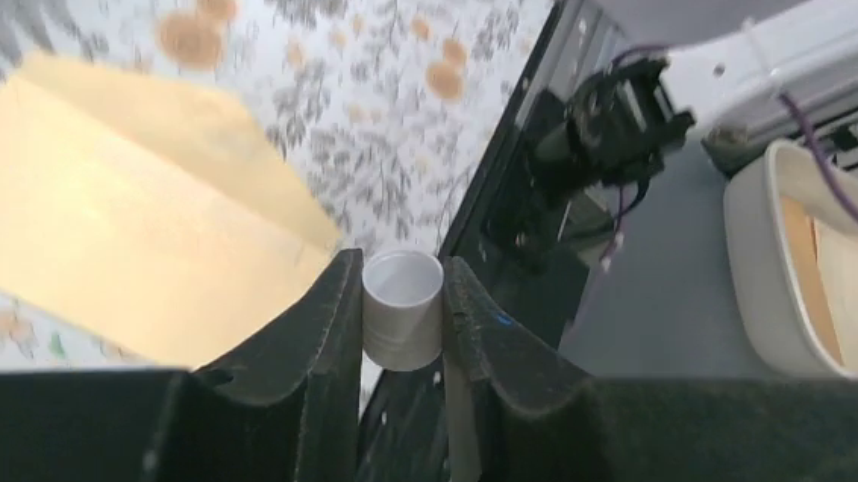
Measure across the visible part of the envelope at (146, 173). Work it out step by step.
Actual size ≈ 15.9 cm
Endpoints: (76, 325), (188, 85)
Apparent size = √((188 - 76)² + (325 - 85)²) = 265 px
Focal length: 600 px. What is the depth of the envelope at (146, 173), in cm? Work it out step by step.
Distance = focal length · actual size / apparent size = 600 · 15.9 / 265 = 36.0 cm
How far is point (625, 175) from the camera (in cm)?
45.8
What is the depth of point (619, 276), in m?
0.566
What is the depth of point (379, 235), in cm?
43.6
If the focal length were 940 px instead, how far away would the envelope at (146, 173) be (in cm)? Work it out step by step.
Distance = focal length · actual size / apparent size = 940 · 15.9 / 265 = 56.4 cm
